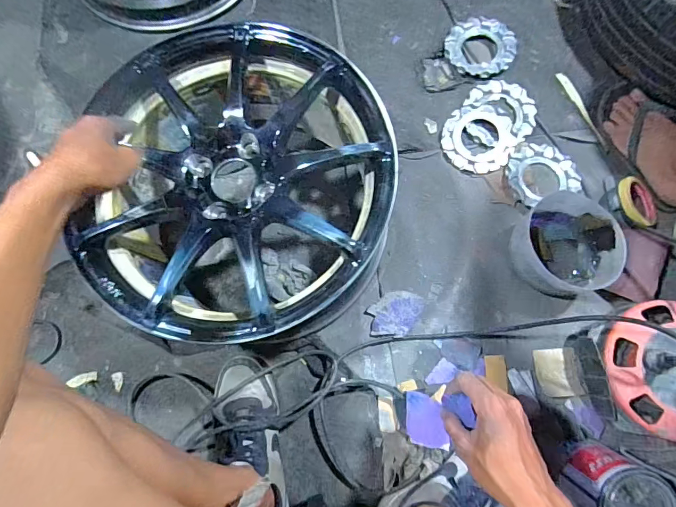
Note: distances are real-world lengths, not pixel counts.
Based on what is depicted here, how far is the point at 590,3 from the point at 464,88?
266 millimetres

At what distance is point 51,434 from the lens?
0.959 feet

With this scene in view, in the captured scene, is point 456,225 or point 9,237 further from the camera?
point 456,225

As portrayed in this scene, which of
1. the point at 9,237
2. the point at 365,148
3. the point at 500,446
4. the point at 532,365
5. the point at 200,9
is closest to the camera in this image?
the point at 9,237

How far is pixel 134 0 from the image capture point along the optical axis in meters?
0.821

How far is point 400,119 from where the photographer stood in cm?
75.3

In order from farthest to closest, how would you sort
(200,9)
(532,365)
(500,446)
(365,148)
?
(200,9) → (532,365) → (365,148) → (500,446)

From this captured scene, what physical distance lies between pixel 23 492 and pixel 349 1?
900mm

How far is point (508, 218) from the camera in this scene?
27.85 inches

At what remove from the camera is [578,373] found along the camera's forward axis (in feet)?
2.078

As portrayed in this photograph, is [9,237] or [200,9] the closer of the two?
[9,237]

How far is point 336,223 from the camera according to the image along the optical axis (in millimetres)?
712

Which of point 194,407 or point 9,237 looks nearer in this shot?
point 9,237

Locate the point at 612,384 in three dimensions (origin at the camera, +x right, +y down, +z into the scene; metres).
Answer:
(0.405, 0.195, 0.570)

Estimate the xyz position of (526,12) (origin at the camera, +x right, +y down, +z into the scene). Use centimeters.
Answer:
(37.5, -47.8, 79.2)

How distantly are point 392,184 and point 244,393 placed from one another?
0.394m

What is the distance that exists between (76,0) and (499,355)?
1074 mm

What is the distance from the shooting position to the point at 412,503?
0.554m

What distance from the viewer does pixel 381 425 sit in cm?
64.2

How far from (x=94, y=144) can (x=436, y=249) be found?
1.736ft

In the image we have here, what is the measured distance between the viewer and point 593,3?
72.7 centimetres

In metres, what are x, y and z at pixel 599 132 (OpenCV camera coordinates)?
(0.479, -0.221, 0.720)

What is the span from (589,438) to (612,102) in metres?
0.591
